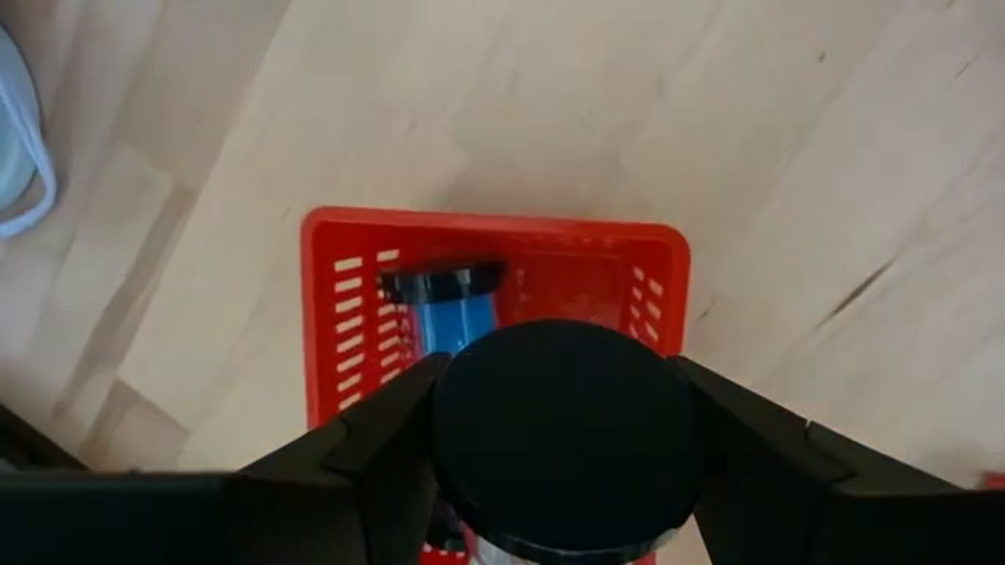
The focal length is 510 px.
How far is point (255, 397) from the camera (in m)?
0.236
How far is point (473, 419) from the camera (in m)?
0.083
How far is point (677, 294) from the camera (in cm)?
14.1
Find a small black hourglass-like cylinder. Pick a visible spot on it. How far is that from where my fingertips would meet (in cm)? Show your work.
Where the fingertips would meet: pixel (554, 376), depth ≈ 11.0 cm
Small black hourglass-like cylinder: pixel (567, 440), depth ≈ 8.1 cm
Ahead = object depth − fingertip depth = 8.1 − 11.0 = -2.9 cm
Right of the fingertips ≈ 0.0 cm
Down from the fingertips ≈ 0.5 cm
Total distance = √(ahead² + right² + down²) = √((-2.9)² + 0.0² + 0.5²) = 2.9 cm
